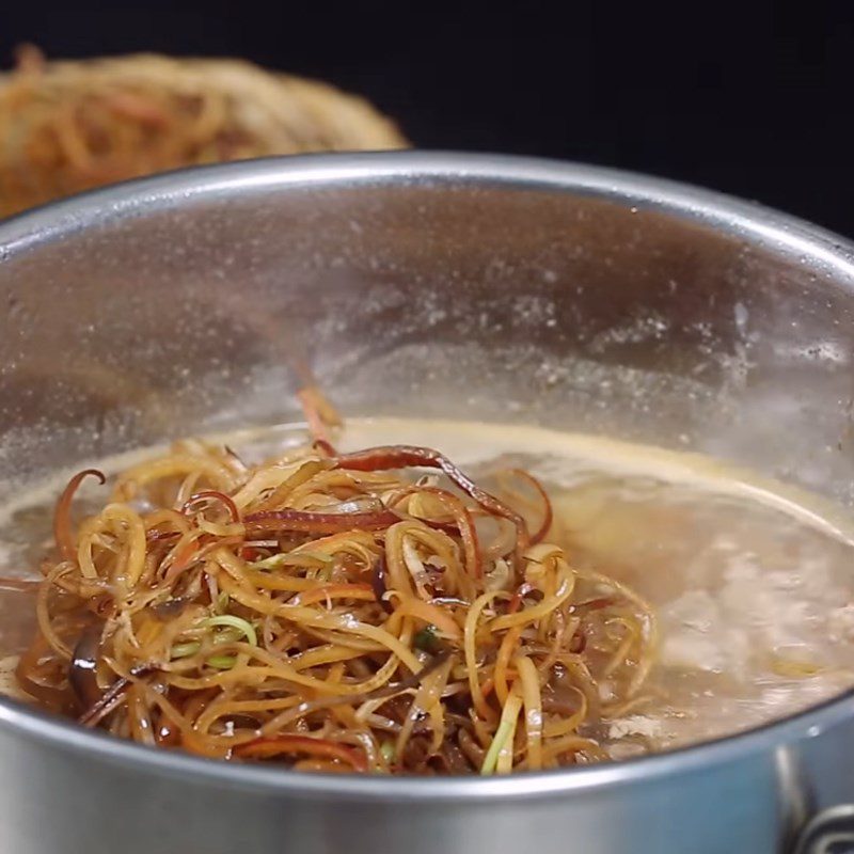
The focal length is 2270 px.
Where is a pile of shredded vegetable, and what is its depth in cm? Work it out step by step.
Position in the image: (333, 615)
Opposite edges: (43, 589), (653, 645)
Span in the image = √((653 − 43)² + (645 − 589)²) = 613 px
Physical span ≈ 14.0 cm
Depth = focal length × physical span ÷ span in the image = 2270 × 14.0 ÷ 613 = 51.8 cm
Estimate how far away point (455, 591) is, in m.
0.522
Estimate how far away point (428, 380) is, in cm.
67.7
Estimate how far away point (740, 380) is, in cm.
65.0
